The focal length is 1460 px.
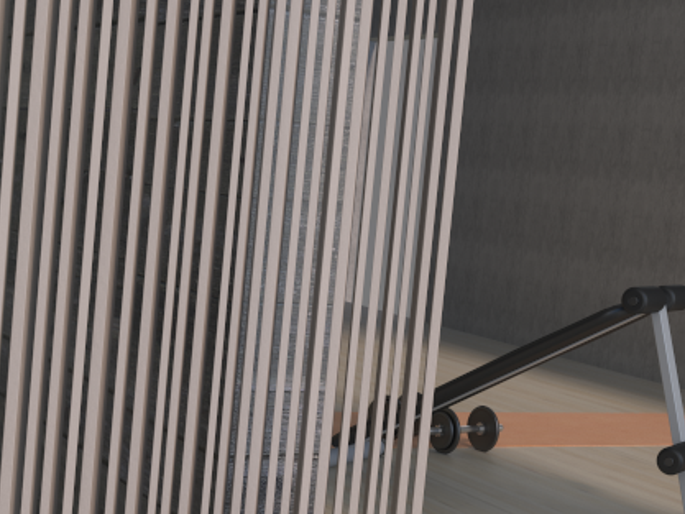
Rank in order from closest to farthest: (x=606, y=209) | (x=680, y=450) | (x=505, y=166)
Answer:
(x=680, y=450)
(x=606, y=209)
(x=505, y=166)

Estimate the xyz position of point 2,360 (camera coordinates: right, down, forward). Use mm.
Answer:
(-951, 291, 4128)

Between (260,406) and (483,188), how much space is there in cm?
772

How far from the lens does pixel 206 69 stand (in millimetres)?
2093

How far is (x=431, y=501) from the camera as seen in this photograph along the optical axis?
4536mm

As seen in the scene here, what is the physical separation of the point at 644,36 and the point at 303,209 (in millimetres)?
6037

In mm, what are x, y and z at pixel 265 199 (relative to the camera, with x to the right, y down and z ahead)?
(-113, -84, 2157)

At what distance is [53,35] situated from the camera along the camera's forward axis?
2024mm

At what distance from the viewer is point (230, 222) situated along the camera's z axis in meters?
2.14

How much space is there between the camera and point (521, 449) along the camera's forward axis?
18.4 feet

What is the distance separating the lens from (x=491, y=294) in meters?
9.63

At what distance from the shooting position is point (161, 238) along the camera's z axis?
6.97 feet

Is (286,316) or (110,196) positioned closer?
(110,196)

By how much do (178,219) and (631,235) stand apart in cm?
657

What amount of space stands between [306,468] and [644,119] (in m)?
6.47

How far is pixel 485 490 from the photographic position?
4.78 m

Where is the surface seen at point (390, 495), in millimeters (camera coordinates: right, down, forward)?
(151, 753, 4581)

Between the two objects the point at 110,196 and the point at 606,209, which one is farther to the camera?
the point at 606,209

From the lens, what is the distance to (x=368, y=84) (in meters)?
11.7

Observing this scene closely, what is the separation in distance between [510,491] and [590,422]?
1705 mm

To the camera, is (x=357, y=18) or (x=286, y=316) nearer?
(x=286, y=316)

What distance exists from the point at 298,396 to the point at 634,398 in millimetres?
5408

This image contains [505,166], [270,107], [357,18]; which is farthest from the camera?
[505,166]
